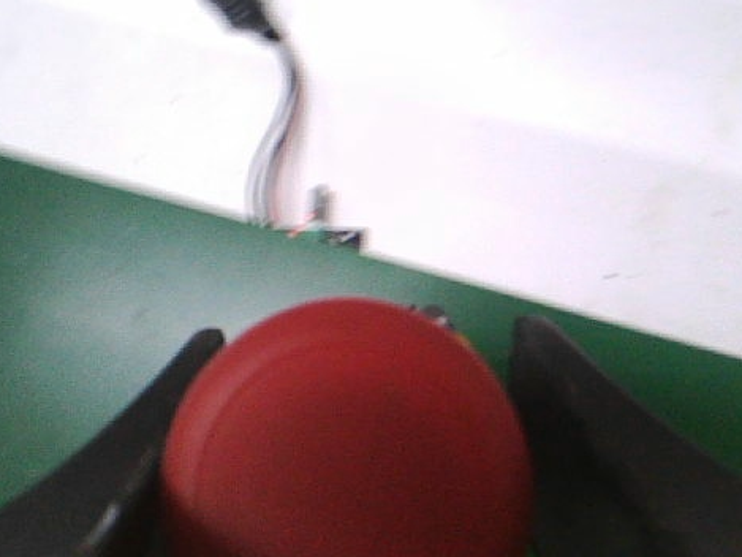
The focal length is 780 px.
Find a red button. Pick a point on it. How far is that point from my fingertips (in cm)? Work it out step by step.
Where the fingertips would meet: pixel (384, 385), depth: about 11.7 cm
Red button: pixel (345, 435), depth: about 7.4 cm
Forward = object depth - fingertip depth = 7.4 - 11.7 = -4.3 cm
Right of the fingertips: about -0.5 cm
Down from the fingertips: about -0.7 cm
Straight-line distance = sqrt(forward^2 + right^2 + down^2) = sqrt((-4.3)^2 + (-0.5)^2 + (-0.7)^2) = 4.4 cm
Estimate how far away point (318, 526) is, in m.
0.070
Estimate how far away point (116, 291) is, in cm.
24.3
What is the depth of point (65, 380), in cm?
23.9
